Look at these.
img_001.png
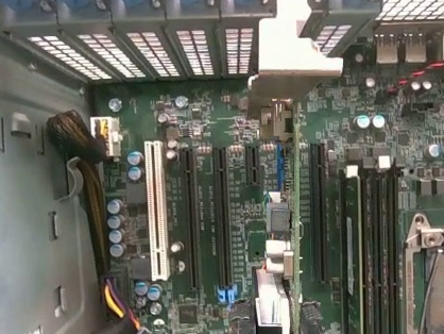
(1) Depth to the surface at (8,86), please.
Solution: Depth: 18.1 cm.
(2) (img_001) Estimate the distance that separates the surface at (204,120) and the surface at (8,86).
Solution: Looks like 11.8 cm.
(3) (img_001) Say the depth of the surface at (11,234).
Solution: Depth: 17.5 cm.
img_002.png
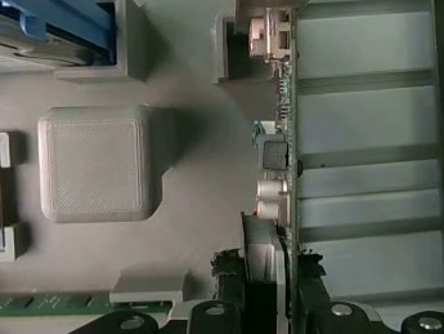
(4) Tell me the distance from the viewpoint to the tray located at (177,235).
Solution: Somewhere near 27.2 cm.
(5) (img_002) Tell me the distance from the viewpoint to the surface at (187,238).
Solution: Maybe 27.2 cm.
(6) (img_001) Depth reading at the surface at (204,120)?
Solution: I'd say 27.0 cm.
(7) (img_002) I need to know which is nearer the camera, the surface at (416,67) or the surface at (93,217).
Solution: The surface at (93,217) is closest.
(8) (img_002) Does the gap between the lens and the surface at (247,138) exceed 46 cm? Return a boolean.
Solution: false
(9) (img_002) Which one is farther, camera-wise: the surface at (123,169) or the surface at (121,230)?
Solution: The surface at (121,230) lies farther out.
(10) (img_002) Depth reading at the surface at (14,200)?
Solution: Estimated at 26.9 cm.
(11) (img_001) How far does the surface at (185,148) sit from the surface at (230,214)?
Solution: Looks like 5.0 cm.
